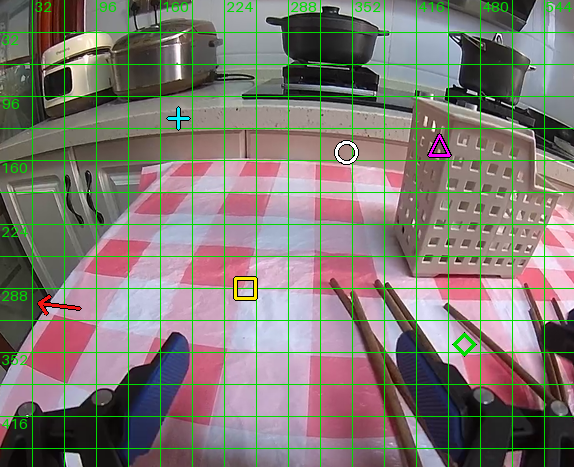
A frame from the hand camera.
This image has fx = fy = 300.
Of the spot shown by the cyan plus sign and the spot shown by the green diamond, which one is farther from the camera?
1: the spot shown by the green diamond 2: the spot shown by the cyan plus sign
2
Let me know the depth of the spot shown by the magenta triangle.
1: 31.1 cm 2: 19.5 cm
2
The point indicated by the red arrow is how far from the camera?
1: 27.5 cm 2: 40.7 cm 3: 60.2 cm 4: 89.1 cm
4
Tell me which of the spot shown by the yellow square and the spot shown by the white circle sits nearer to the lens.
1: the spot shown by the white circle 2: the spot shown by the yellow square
2
